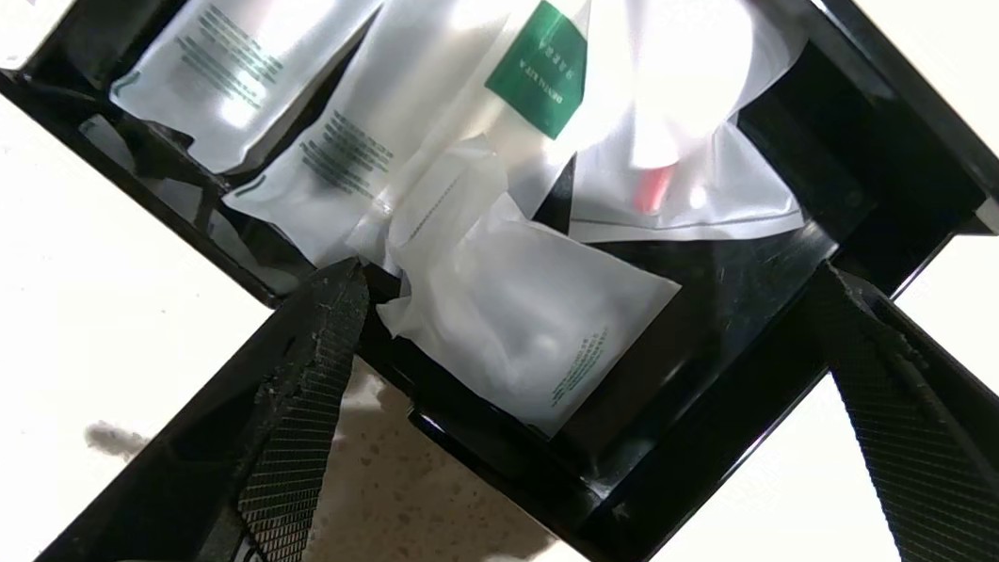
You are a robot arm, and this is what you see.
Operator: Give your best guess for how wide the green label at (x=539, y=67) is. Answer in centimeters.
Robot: Somewhere near 2.5cm.
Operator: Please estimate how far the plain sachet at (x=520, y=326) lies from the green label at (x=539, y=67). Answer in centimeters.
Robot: 7.4cm or so.
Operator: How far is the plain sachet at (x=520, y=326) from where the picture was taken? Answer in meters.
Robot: Estimated at 0.177m.
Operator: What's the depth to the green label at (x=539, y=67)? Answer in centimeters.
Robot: About 17.3cm from the camera.
